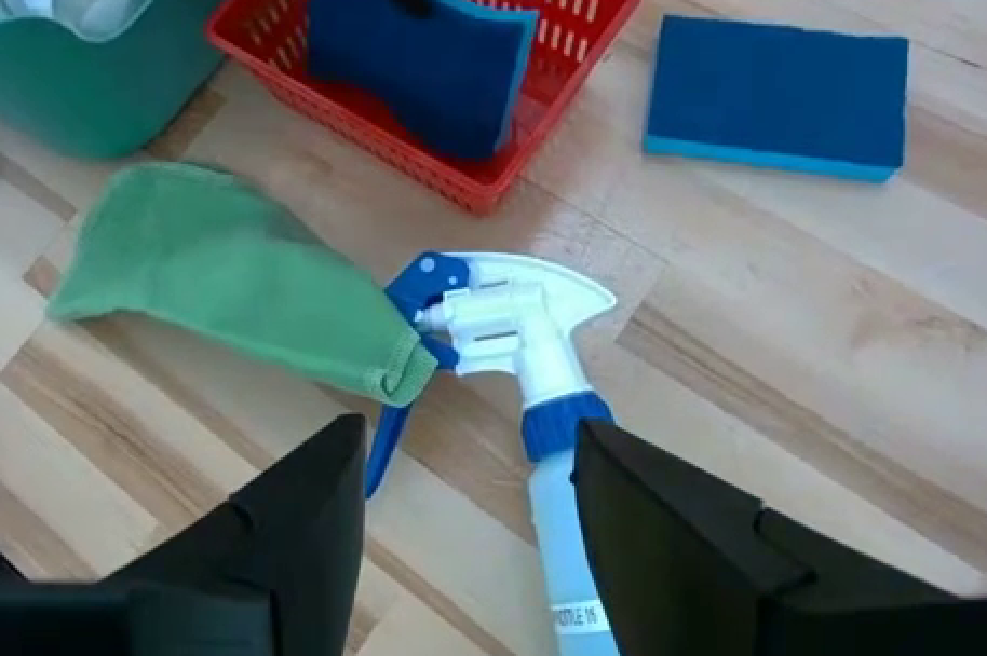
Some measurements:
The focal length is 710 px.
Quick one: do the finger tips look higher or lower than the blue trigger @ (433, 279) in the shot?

Lower

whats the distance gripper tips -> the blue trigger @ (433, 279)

Approximately 169 mm

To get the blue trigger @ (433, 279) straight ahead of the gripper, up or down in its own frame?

Down

